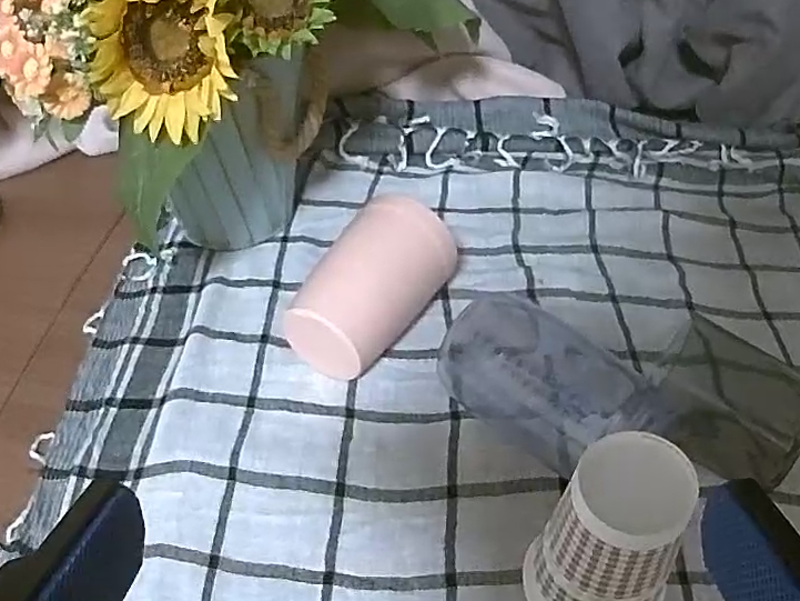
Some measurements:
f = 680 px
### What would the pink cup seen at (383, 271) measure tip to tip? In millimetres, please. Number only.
119

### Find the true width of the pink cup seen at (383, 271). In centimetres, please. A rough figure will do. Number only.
7

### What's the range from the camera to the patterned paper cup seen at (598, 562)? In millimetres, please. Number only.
252

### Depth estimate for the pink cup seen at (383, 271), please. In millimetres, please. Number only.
402

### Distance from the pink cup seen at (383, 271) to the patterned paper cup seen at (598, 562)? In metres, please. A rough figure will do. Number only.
0.21

